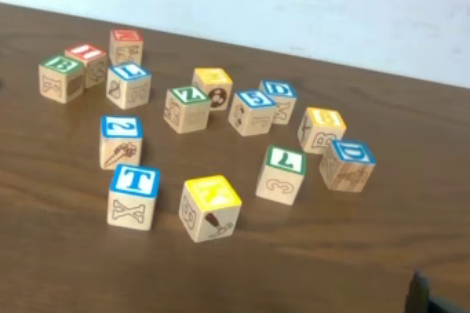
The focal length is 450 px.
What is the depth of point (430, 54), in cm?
55.0
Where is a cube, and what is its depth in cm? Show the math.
Location: (211, 200)
Edges: (179, 213), (240, 203)
Size in pixels = sqrt((240 - 179)**2 + (213 - 203)**2) = 62 px
Real size ~ 4.3 cm
Depth = focal length * real size / size in pixels = 450 * 4.3 / 62 = 31.2 cm
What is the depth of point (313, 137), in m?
0.392
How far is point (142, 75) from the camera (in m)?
0.404
